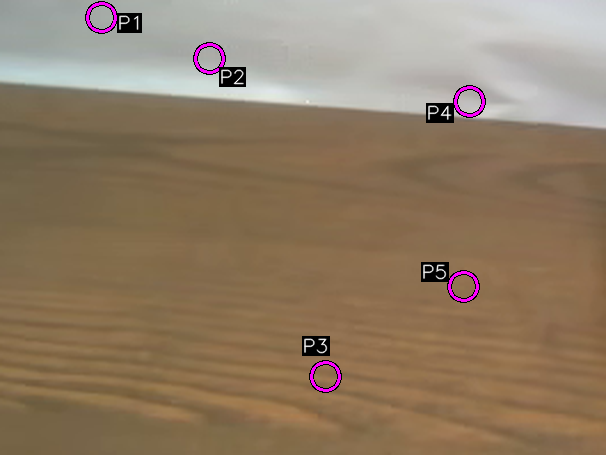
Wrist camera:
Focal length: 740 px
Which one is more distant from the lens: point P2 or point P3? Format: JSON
{"value": "point P2"}
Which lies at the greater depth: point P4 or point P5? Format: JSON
{"value": "point P4"}
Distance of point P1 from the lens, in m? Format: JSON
{"value_m": 0.642}
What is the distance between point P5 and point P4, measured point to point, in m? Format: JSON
{"value_m": 0.234}
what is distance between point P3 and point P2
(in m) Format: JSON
{"value_m": 0.361}
